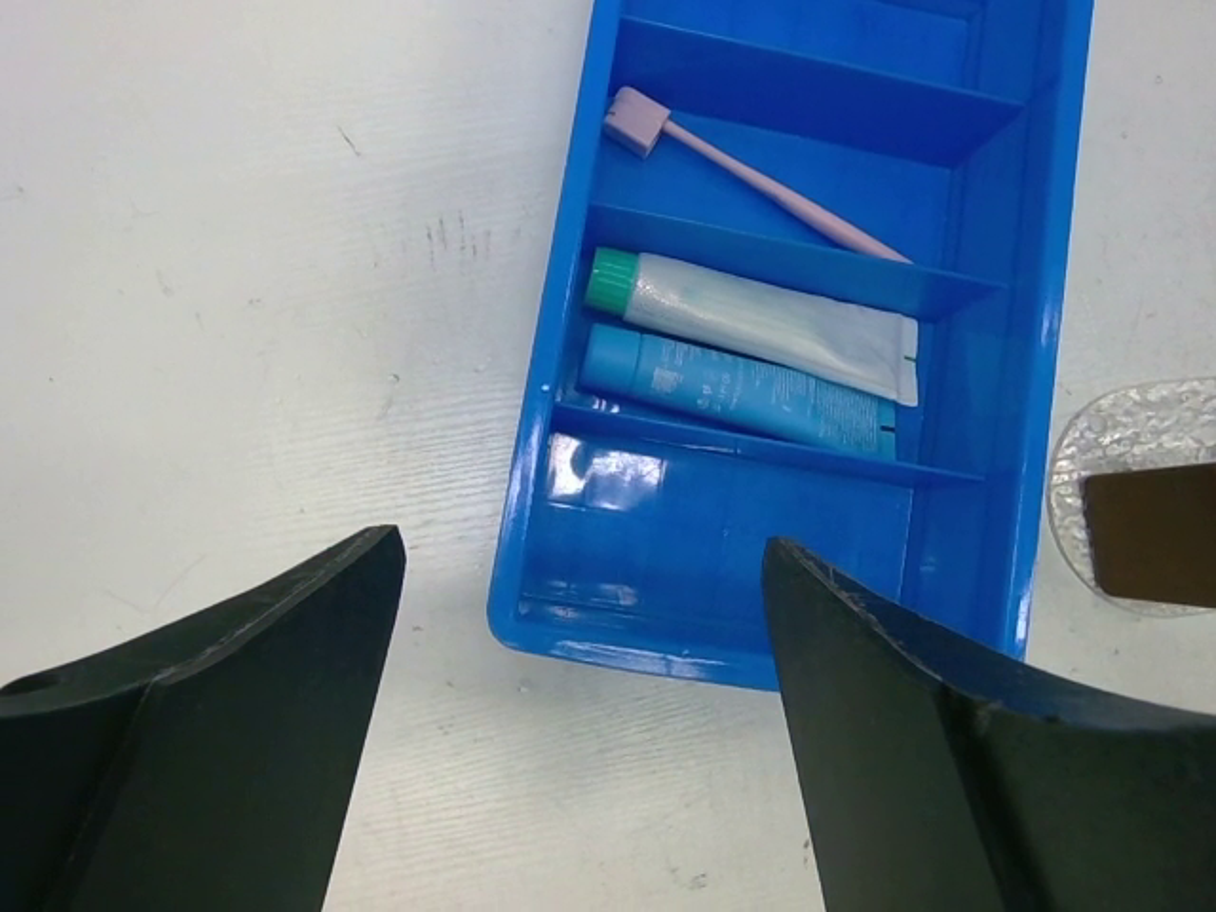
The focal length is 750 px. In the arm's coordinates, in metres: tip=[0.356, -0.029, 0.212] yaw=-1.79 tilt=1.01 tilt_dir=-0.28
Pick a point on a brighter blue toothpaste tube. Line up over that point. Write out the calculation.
Brighter blue toothpaste tube: pixel (757, 398)
Going straight down, the gripper lands at: (556, 552)
Offset right in the picture: about 0.086 m
Offset up in the picture: about 0.069 m
Picture right, in the arm's axes = (cos(yaw), sin(yaw)) = (cos(-1.79), sin(-1.79)) = (-0.217, -0.976)
Picture up, in the arm's axes = (-sin(yaw), cos(yaw)) = (0.976, -0.217)
Move = offset right * picture right + offset up * picture up = 0.086 * (-0.217, -0.976) + 0.069 * (0.976, -0.217) = (0.049, -0.099) m
Goal = tip + move = (0.356, -0.029) + (0.049, -0.099) = (0.405, -0.128) m
Length of the move = sqrt(0.049^2 + (-0.099)^2) = 0.110 m
Lined up before the move (within 0.02 m)? 0.110 >= 0.02, so no
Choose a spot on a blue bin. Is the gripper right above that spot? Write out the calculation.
Blue bin: pixel (922, 118)
Going straight down, the gripper lands at: (556, 552)
Offset right in the picture: about 0.161 m
Offset up in the picture: about 0.198 m
Picture right, in the arm's axes = (cos(yaw), sin(yaw)) = (cos(-1.79), sin(-1.79)) = (-0.217, -0.976)
Picture up, in the arm's axes = (-sin(yaw), cos(yaw)) = (0.976, -0.217)
Move = offset right * picture right + offset up * picture up = 0.161 * (-0.217, -0.976) + 0.198 * (0.976, -0.217) = (0.158, -0.200) m
Goal = tip + move = (0.356, -0.029) + (0.158, -0.200) = (0.514, -0.229) m
Length of the move = sqrt(0.158^2 + (-0.200)^2) = 0.255 m
Lined up (within 0.02 m)? 0.255 >= 0.02, so no
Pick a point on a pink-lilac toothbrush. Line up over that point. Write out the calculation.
Pink-lilac toothbrush: pixel (635, 122)
Going straight down, the gripper lands at: (556, 552)
Offset right in the picture: about 0.032 m
Offset up in the picture: about 0.198 m
Picture right, in the arm's axes = (cos(yaw), sin(yaw)) = (cos(-1.79), sin(-1.79)) = (-0.217, -0.976)
Picture up, in the arm's axes = (-sin(yaw), cos(yaw)) = (0.976, -0.217)
Move = offset right * picture right + offset up * picture up = 0.032 * (-0.217, -0.976) + 0.198 * (0.976, -0.217) = (0.186, -0.074) m
Goal = tip + move = (0.356, -0.029) + (0.186, -0.074) = (0.542, -0.103) m
Length of the move = sqrt(0.186^2 + (-0.074)^2) = 0.200 m
Lined up before the move (within 0.02 m)? 0.200 >= 0.02, so no
